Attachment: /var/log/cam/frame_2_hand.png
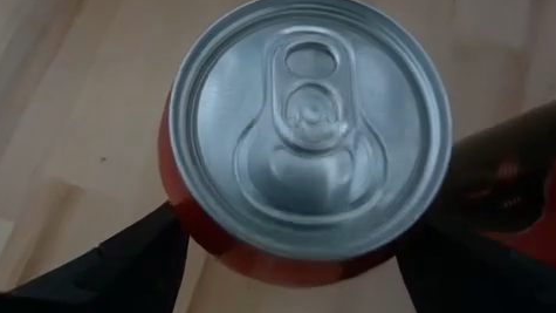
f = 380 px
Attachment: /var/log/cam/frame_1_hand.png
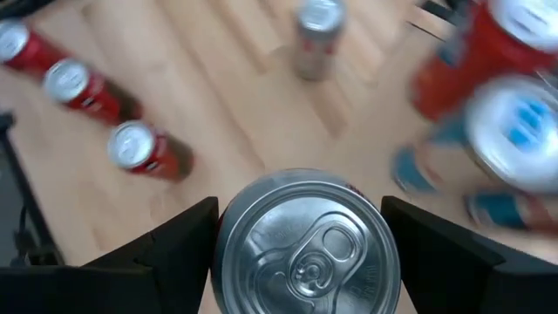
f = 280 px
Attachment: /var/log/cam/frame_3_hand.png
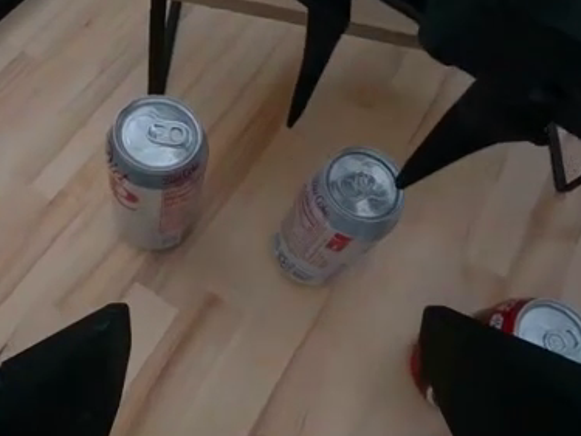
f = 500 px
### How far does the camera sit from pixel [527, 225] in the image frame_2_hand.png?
~0.120 metres

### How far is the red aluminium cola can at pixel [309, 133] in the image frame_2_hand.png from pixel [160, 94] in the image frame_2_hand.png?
~0.142 metres

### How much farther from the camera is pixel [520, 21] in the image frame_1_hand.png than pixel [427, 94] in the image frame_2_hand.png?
0.078 metres

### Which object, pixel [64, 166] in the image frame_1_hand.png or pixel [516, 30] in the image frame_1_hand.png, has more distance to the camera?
pixel [64, 166] in the image frame_1_hand.png

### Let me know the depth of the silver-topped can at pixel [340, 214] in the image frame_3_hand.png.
~0.314 metres

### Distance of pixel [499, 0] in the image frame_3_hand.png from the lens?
~0.176 metres

